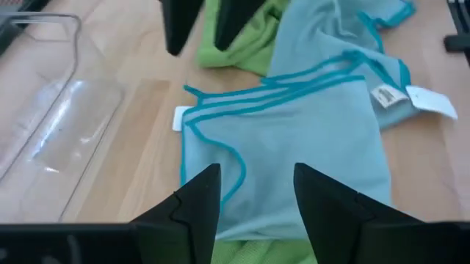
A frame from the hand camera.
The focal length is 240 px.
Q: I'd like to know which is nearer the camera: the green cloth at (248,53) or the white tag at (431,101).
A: white tag
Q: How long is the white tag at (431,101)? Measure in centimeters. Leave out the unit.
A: 4.9
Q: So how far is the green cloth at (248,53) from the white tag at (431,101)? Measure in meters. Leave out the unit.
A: 0.214
